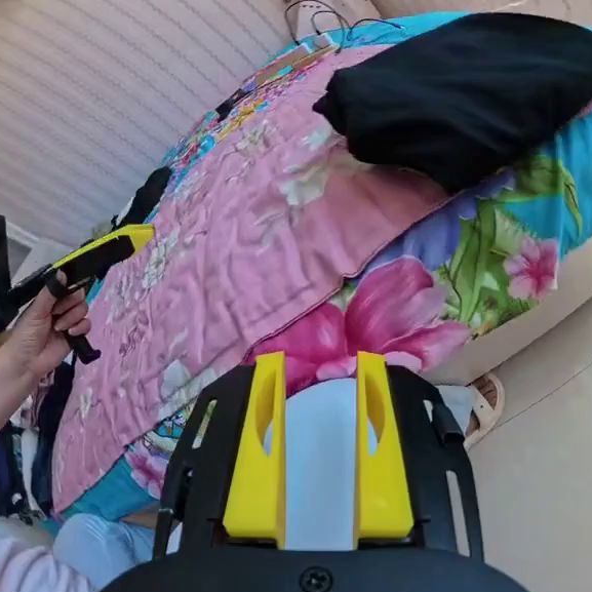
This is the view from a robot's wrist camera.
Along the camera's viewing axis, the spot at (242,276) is 53.9 cm out.
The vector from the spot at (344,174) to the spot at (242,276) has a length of 26.3 cm.
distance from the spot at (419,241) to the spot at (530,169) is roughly 19.1 cm
